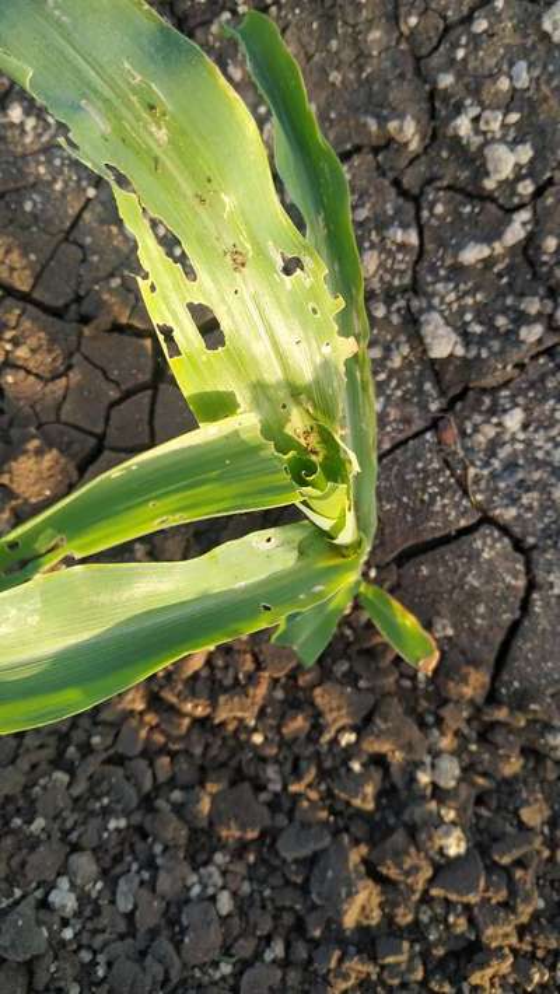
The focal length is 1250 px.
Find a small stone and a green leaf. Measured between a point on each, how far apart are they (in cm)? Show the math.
Small stone: at (346, 886), depth ≈ 49.1 cm
Green leaf: at (325, 230), depth ≈ 46.1 cm
Offset in the image plane ≈ 25.1 cm
Depth offset = 49.1 − 46.1 = 3.0 cm
Total distance = √(offset in the image plane² + depth offset²) = √(25.1² + 3.0²) = 25.3 cm
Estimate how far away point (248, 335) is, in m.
0.432
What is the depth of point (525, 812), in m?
0.502
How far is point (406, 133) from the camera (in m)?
0.524
